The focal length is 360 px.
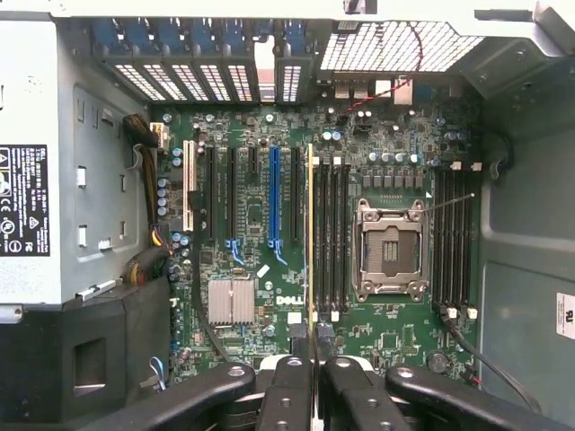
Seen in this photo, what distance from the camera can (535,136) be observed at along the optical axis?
283 millimetres

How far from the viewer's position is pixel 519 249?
0.986 feet

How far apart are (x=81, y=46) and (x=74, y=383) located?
0.694 ft

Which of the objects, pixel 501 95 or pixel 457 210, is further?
pixel 457 210

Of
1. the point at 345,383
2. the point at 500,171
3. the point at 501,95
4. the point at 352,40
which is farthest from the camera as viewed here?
the point at 500,171

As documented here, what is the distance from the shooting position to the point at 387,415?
77 millimetres

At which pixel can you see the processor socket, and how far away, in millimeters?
[389,249], 352 millimeters

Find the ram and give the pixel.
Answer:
[310,243]

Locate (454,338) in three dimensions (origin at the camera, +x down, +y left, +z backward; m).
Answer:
(0.122, -0.171, -0.359)

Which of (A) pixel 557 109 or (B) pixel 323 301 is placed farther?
(B) pixel 323 301

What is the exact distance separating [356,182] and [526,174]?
0.14 m

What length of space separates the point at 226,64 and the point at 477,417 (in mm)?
245

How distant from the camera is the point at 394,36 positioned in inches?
9.75

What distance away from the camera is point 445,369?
13.95 inches

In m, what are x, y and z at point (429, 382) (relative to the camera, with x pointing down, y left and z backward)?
(0.043, -0.038, -0.094)

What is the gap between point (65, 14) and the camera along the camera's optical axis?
0.19 metres

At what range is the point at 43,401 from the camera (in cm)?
20.3

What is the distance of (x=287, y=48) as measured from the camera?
0.779ft

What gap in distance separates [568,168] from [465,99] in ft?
0.43
